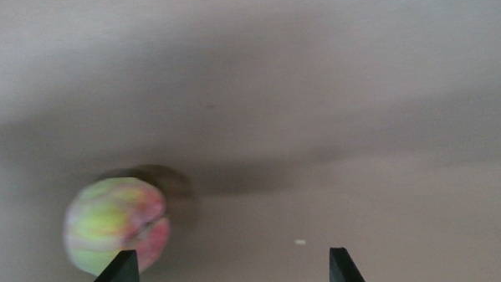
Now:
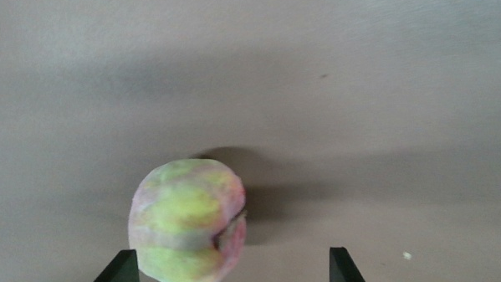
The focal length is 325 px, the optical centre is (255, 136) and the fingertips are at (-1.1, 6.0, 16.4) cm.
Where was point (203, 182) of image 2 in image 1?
[115, 199]
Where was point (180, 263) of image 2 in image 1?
[100, 260]
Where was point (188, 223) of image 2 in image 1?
[102, 232]
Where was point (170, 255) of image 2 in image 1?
[92, 255]
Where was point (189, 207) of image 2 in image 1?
[102, 220]
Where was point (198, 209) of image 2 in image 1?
[110, 221]
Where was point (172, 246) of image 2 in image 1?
[93, 249]
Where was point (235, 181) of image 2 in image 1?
[149, 193]
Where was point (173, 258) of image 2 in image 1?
[95, 258]
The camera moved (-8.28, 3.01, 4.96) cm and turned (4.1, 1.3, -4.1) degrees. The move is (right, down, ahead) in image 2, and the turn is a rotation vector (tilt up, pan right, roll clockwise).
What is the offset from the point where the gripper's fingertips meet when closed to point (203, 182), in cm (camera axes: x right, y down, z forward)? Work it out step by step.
Same point in image 1: (115, 199)
Lens distortion: small
Without the rotation = (115, 199) rotated by (-4.1, -1.3, 4.1) degrees = (99, 213)
Disparity in x = 99 − 203 = -104 px
Pixels from centre = 99 − 255 = -156 px
Depth = (focal length × move right − pixels from centre × move ahead) ÷ disparity = (325 × (-8.28) − (-156) × 4.96) ÷ (-104) = (-2691 − (-773.76)) ÷ (-104) = -1917.24 ÷ (-104) = 18.4 cm
Right of the camera = (x − centre x) × depth ÷ focal length = (203 − 255) × 18.4 ÷ 325 = -2.9 cm
Down from the camera = (y − centre y) × depth ÷ focal length = (182 − 136) × 18.4 ÷ 325 = 2.6 cm
From the fingertips = (right, down, depth) − fingertips = (-2.9, 2.6, 18.4) − (-1.1, 6.0, 16.4) = (-1.8, -3.4, 2.0) cm
Between the fingers? no
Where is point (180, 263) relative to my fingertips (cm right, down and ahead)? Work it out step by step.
Same point in image 1: (100, 260)
Lens distortion: small
Without the rotation = (100, 260) rotated by (-4.1, -1.3, 4.1) degrees = (76, 277)
Disparity in x = 76 − 180 = -104 px
Pixels from centre = 76 − 255 = -179 px
Depth = (focal length × move right − pixels from centre × move ahead) ÷ disparity = (325 × (-8.28) − (-179) × 4.96) ÷ (-104) = (-2691 − (-887.84)) ÷ (-104) = -1803.16 ÷ (-104) = 17.3 cm
Right of the camera = (x − centre x) × depth ÷ focal length = (180 − 255) × 17.3 ÷ 325 = -4.0 cm
Down from the camera = (y − centre y) × depth ÷ focal length = (263 − 136) × 17.3 ÷ 325 = 6.8 cm
From the fingertips = (right, down, depth) − fingertips = (-4.0, 6.8, 17.3) − (-1.1, 6.0, 16.4) = (-2.9, 0.8, 0.9) cm
Between the fingers? maybe
